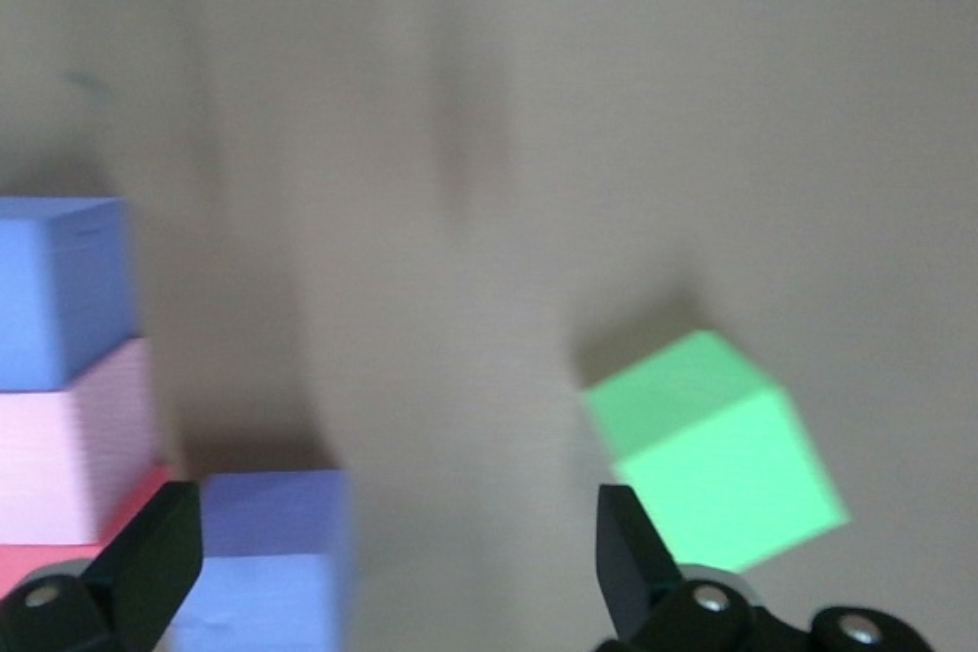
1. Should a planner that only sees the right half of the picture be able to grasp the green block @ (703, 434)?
yes
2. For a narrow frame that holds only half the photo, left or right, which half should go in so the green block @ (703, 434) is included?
right
